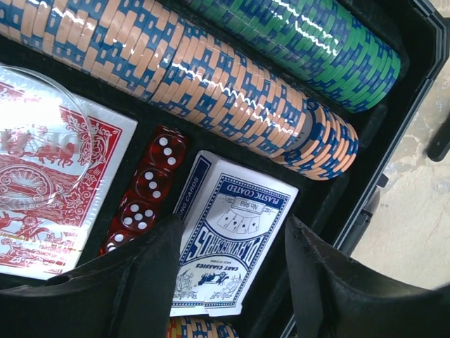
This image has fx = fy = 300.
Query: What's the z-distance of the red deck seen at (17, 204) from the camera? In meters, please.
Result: From where the picture was taken, the red deck seen at (17, 204) is about 0.128 m away.
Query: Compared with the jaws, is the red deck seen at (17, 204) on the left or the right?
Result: Compared with the jaws, the red deck seen at (17, 204) is off to the left.
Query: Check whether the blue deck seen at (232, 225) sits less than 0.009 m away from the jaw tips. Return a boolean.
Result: false
